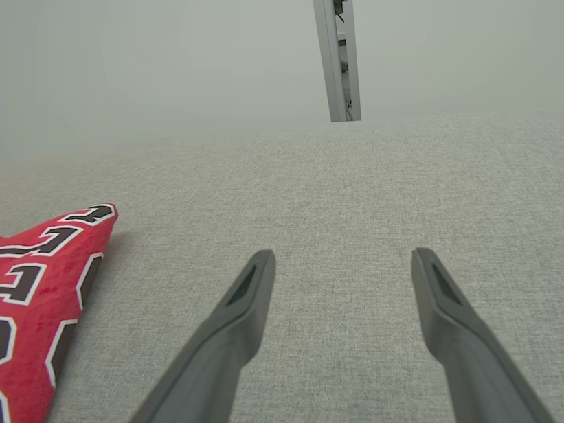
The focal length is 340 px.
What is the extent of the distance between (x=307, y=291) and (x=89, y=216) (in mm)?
157

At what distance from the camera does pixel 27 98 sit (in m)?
0.846

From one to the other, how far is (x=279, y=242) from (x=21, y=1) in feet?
2.638

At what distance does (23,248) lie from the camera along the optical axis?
0.225 meters

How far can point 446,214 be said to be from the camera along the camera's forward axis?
0.732 ft

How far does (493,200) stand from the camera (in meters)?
0.225

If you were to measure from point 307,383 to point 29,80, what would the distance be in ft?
3.055

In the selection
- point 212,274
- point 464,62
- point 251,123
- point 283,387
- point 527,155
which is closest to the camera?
point 283,387

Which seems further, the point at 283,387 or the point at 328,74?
the point at 328,74

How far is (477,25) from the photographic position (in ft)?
1.843

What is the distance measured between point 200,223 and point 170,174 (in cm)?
11.1

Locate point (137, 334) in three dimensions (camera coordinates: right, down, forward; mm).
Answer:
(-81, 70, 203)

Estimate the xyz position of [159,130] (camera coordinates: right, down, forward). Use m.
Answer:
(-0.271, -0.181, 0.822)

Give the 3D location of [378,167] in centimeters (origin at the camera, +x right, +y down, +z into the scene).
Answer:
(8.5, -4.0, 29.5)

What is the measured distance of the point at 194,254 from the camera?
246 millimetres

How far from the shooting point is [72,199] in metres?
0.363

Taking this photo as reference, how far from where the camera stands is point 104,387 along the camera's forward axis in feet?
0.604

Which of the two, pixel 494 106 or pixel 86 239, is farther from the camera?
pixel 494 106

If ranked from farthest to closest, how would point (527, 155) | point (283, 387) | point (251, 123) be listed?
point (251, 123) > point (527, 155) > point (283, 387)

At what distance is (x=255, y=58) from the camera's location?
688mm

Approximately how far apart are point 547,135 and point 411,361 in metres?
0.285

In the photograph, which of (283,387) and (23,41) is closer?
(283,387)

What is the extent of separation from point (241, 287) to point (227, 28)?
2.252 feet
